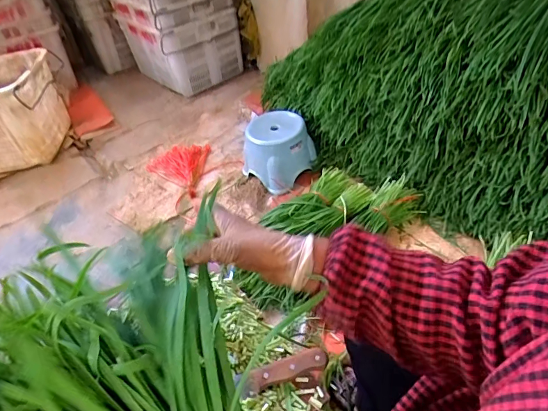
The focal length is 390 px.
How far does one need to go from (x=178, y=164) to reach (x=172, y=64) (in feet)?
1.574

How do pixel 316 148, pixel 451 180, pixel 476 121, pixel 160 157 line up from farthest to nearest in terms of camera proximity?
1. pixel 160 157
2. pixel 316 148
3. pixel 451 180
4. pixel 476 121

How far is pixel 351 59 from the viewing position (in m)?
1.108

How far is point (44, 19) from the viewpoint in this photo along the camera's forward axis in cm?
160.9

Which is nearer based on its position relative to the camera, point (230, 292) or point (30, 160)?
point (230, 292)

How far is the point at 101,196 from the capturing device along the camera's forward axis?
1.354 m

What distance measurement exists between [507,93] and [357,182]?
0.475 m

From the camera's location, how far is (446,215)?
109.9 centimetres

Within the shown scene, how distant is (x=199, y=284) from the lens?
38.7 cm

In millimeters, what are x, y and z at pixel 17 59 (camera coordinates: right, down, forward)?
(-963, -549, 1460)

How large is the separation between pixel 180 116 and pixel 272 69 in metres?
0.516

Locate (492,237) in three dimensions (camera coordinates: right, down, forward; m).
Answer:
(0.558, 0.081, 0.997)

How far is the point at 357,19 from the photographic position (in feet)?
3.220

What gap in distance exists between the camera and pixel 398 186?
1110mm

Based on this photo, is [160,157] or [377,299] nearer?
[377,299]

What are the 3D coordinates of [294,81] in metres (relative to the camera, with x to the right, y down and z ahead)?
(0.067, -0.405, 1.271)

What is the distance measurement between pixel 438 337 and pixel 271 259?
0.165 meters

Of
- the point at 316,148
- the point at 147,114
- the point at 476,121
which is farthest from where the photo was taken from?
the point at 147,114

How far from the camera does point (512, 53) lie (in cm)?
82.3

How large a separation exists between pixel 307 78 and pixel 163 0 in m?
0.637

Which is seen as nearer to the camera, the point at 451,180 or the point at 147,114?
the point at 451,180

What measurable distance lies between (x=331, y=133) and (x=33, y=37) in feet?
4.351

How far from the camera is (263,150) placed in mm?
1217
